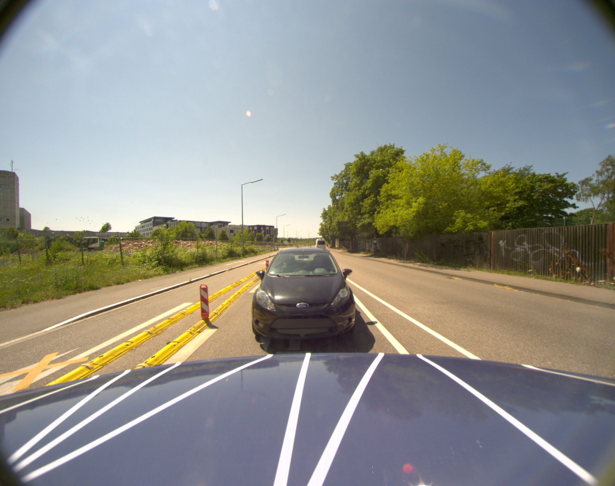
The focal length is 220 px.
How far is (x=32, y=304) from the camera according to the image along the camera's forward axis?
5.82m

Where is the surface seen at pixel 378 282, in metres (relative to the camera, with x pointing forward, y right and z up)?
(9.26, 3.00, -1.59)

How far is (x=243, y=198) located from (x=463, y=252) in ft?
68.6

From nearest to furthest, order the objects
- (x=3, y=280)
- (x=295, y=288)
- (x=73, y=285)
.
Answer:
(x=295, y=288) → (x=73, y=285) → (x=3, y=280)

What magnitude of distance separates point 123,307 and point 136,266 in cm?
810

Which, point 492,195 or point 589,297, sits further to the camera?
point 492,195

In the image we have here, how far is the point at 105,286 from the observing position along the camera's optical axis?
7.97 metres

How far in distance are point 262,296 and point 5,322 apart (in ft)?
20.7

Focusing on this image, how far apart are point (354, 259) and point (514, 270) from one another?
12987 mm

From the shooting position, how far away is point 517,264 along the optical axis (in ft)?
31.9

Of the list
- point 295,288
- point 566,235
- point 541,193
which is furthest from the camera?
point 541,193

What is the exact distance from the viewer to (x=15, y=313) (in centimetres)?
539

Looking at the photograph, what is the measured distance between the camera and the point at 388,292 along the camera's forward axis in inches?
292

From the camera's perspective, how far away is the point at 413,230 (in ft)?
49.0

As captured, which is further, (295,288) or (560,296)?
(560,296)

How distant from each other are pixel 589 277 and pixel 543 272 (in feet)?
4.40

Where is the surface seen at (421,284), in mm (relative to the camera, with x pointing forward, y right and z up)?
(9006, 4701, -1625)

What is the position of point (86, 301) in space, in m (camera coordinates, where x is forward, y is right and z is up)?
(6.52, -6.72, -1.69)

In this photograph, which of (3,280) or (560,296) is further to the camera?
(3,280)

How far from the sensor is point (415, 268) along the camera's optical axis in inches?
540

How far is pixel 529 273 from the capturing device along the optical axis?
9.08 meters

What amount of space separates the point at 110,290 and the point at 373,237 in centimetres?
2803

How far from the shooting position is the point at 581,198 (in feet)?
160
